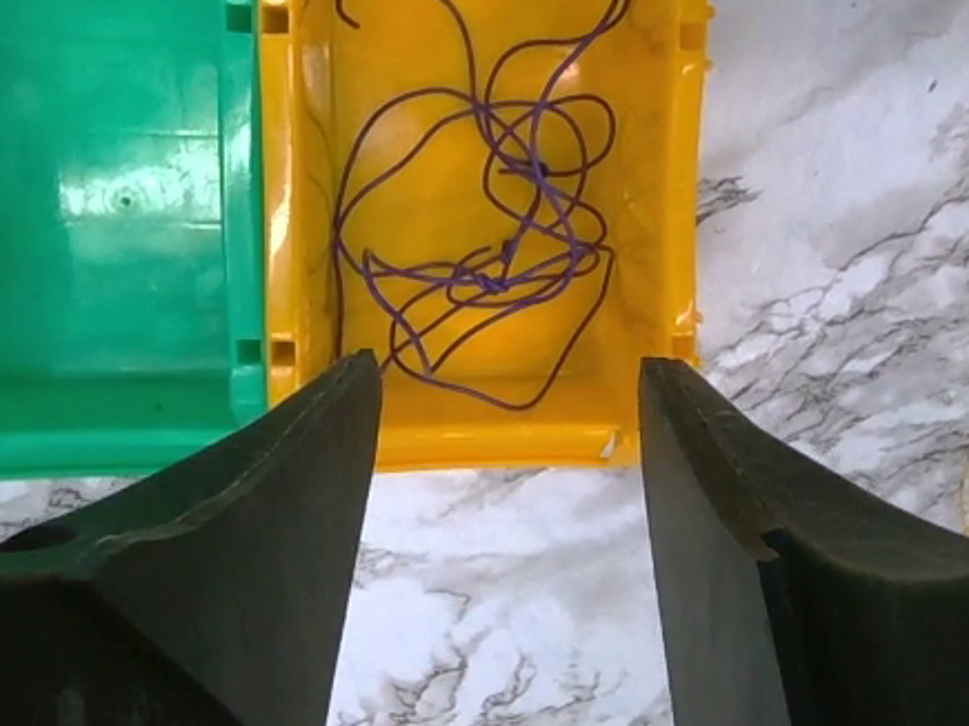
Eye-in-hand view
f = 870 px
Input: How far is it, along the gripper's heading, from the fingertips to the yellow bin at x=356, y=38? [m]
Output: 0.169 m
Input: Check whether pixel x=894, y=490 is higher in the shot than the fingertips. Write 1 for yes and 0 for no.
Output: 0
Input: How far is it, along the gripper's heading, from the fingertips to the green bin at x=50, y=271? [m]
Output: 0.111 m
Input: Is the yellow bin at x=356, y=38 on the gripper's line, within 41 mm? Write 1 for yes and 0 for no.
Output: 0
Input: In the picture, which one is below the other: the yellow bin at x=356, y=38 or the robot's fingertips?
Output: the robot's fingertips
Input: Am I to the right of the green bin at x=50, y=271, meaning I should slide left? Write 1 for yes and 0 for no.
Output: 1
